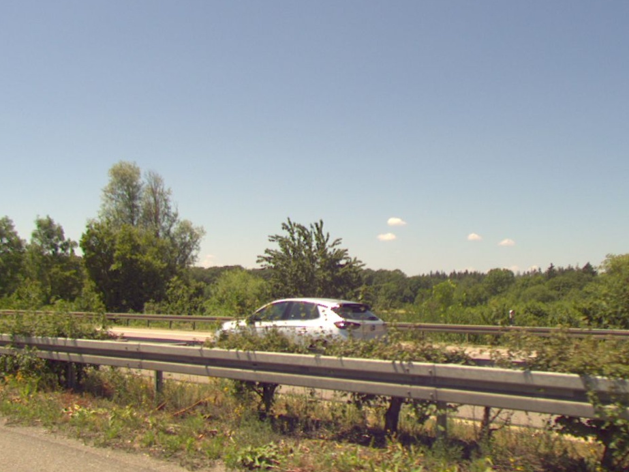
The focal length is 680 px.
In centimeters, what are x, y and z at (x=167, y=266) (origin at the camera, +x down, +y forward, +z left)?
(215, 4919, 1070)

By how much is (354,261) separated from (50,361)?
3740 centimetres

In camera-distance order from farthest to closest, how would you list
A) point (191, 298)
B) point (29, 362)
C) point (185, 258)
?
point (185, 258)
point (191, 298)
point (29, 362)

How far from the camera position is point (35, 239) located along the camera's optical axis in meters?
52.3

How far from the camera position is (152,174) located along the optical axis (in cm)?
5262

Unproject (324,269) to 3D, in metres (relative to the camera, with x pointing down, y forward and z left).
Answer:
(2.19, 44.82, -0.66)

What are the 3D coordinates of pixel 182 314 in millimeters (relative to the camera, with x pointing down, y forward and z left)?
(4959, 43704, 8511)

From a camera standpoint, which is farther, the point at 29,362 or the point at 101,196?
the point at 101,196

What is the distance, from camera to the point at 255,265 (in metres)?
44.3

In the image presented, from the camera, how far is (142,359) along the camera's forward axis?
8.06m

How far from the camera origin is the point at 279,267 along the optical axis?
44086 mm

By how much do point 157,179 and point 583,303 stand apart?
35214mm

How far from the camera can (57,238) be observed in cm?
5252

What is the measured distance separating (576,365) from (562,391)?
0.21 m

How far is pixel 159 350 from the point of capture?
29.4 feet

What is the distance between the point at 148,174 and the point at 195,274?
903cm

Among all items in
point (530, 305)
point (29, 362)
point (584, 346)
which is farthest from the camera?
point (530, 305)

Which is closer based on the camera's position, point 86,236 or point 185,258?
point 86,236

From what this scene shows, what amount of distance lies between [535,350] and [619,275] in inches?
943

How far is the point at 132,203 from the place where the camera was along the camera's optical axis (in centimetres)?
5351

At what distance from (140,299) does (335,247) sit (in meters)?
14.0

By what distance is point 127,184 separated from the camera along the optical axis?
175 feet

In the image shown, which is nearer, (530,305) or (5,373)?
(5,373)
